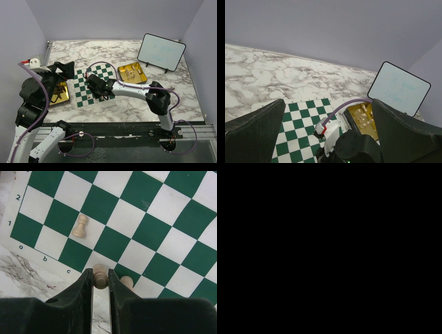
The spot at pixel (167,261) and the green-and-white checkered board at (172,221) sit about fifty-two millimetres from each other.
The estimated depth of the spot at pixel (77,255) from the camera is two hundred one millimetres.
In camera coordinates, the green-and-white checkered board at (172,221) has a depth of one hundred eighty-two millimetres.
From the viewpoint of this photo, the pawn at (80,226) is one hundred eighty-nine millimetres away.
